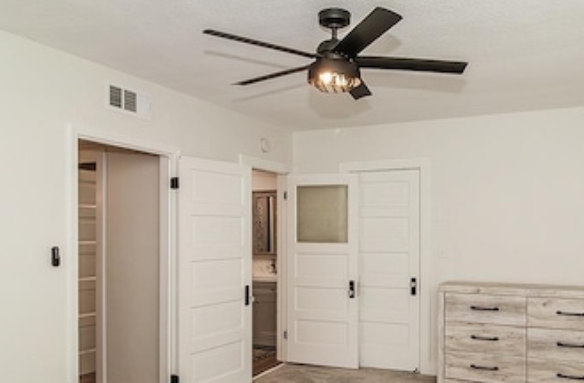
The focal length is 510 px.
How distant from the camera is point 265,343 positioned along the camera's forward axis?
633 centimetres

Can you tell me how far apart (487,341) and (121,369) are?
3.22 metres

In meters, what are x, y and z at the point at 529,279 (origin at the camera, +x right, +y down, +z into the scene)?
(2.28, 0.84, 4.56)

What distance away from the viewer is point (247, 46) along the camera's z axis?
316 cm

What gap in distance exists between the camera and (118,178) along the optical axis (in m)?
4.67

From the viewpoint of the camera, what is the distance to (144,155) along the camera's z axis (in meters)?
4.49

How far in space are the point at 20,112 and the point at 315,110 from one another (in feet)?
7.95

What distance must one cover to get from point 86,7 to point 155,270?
225cm

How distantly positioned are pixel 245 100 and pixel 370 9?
2.01 meters

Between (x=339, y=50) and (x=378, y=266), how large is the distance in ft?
10.9

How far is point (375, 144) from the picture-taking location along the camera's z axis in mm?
5416

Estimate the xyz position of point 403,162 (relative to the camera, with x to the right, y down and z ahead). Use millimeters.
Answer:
(1183, -296, 5228)

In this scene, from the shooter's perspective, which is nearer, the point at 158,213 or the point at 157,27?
the point at 157,27

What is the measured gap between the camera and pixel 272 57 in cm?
336

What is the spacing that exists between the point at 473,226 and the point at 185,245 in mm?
2726

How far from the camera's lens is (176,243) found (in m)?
4.18

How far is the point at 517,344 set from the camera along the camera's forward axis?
4110 millimetres

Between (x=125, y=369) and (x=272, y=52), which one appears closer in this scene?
(x=272, y=52)

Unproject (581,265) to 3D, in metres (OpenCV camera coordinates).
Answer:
(2.67, 0.68, 4.35)

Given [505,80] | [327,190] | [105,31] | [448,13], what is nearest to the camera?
[448,13]

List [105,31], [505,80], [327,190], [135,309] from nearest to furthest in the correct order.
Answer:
[105,31]
[505,80]
[135,309]
[327,190]

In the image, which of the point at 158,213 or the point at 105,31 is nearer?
the point at 105,31

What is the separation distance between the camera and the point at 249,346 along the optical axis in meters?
4.67
